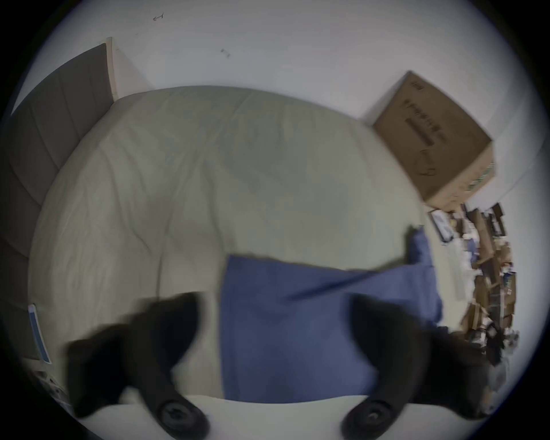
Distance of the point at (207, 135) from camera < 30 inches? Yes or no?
Yes.
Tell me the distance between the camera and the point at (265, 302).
8.3 inches.
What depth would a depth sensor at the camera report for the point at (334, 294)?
9.0 inches.
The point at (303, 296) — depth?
8.7 inches.
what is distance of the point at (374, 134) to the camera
27.3 inches.
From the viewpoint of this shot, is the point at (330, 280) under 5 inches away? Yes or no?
No.
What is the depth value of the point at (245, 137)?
14.8 inches.
